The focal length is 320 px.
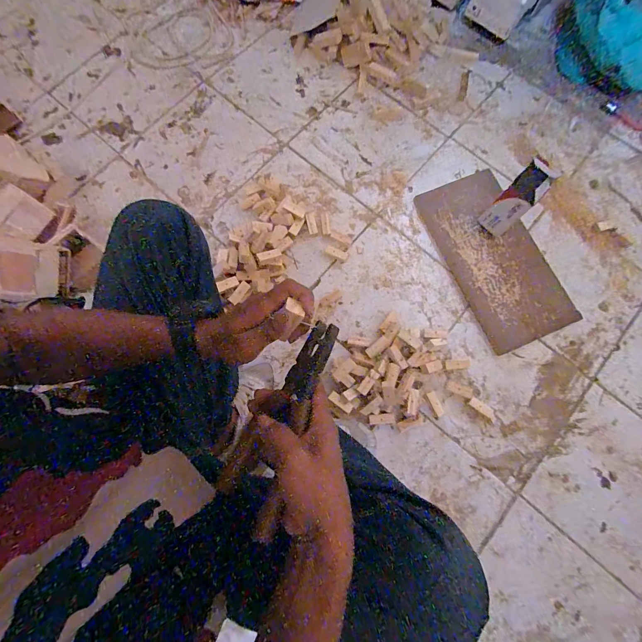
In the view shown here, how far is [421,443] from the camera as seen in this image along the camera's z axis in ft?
2.212

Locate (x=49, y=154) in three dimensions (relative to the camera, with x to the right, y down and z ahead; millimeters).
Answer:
(-679, -415, 810)

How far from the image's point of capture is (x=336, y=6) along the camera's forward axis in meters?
0.871

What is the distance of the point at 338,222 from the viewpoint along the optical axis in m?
0.773

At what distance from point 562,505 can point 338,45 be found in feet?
3.900

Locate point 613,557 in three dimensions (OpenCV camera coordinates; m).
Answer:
(0.548, 0.443, 0.609)

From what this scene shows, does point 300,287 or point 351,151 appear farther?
point 351,151

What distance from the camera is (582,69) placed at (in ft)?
2.797

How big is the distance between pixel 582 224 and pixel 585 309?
8.36 inches

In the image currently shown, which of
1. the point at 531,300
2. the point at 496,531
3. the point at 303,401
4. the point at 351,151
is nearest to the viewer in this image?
the point at 303,401

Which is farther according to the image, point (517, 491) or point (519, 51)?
point (519, 51)

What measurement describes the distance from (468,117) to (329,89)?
1.230 ft

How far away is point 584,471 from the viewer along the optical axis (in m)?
0.649

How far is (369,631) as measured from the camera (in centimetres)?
27.5

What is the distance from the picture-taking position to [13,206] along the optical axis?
0.622 meters

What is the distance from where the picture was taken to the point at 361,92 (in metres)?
0.857

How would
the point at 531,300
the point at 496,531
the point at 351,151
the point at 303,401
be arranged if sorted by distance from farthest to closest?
the point at 351,151 → the point at 531,300 → the point at 496,531 → the point at 303,401

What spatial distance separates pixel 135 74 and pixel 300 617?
118.7cm

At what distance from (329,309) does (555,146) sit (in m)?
0.714

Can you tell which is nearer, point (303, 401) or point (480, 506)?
point (303, 401)

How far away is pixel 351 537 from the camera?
32.1cm

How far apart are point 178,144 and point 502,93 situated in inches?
33.81

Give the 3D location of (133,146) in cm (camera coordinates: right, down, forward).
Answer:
(-47.9, -44.6, 82.9)
